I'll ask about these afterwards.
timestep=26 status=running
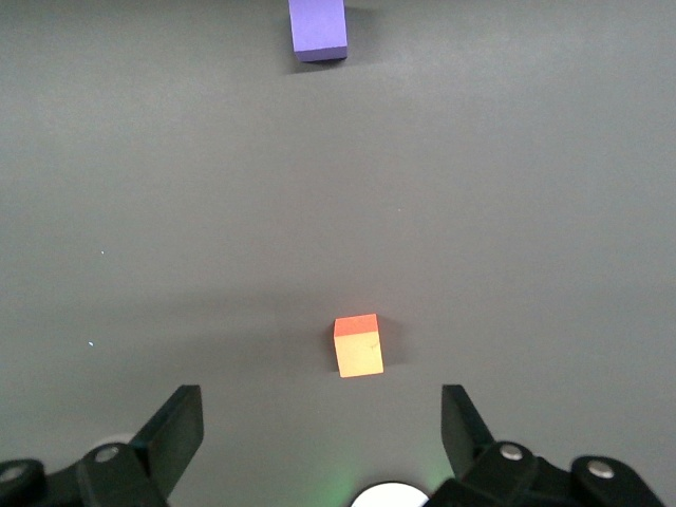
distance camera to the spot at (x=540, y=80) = 51 cm
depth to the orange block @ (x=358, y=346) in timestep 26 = 55 cm
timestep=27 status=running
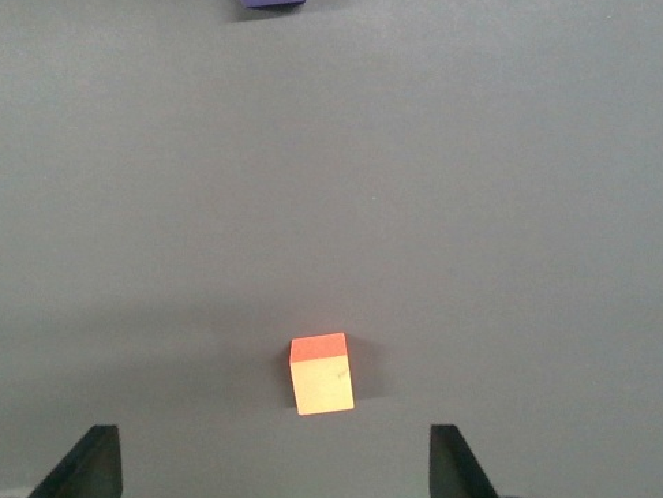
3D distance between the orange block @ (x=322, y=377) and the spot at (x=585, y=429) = 33 cm
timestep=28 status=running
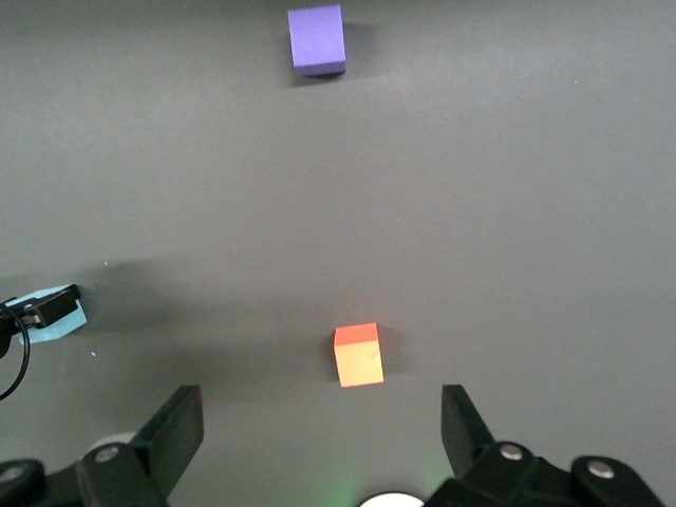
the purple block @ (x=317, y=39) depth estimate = 47 cm
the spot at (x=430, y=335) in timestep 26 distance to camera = 61 cm
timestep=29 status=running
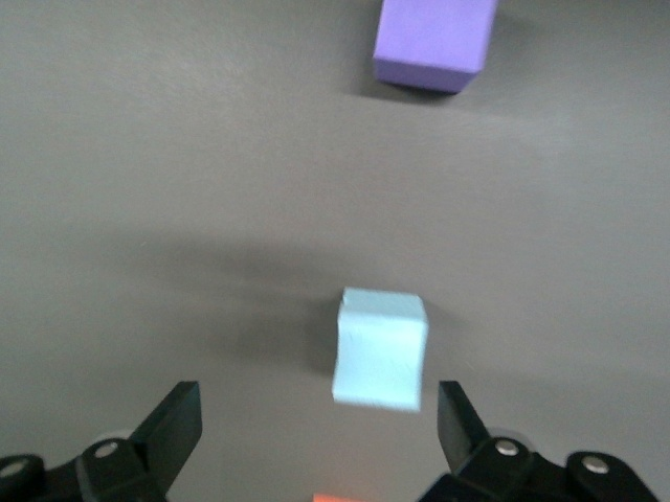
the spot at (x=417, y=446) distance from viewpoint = 34 cm
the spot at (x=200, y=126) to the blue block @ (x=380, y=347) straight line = 21 cm
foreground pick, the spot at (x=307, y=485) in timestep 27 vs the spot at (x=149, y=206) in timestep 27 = The spot at (x=149, y=206) in timestep 27
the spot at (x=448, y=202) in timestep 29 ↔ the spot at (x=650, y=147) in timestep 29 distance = 14 cm
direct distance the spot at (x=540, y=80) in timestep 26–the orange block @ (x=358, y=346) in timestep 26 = 42 cm
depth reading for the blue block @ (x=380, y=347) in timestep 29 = 26 cm
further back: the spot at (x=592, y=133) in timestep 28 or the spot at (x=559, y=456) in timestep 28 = The spot at (x=559, y=456) in timestep 28
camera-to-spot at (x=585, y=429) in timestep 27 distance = 64 cm
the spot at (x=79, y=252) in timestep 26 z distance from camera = 59 cm
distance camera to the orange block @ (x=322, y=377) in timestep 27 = 55 cm
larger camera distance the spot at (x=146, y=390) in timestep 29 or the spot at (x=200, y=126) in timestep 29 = The spot at (x=146, y=390) in timestep 29
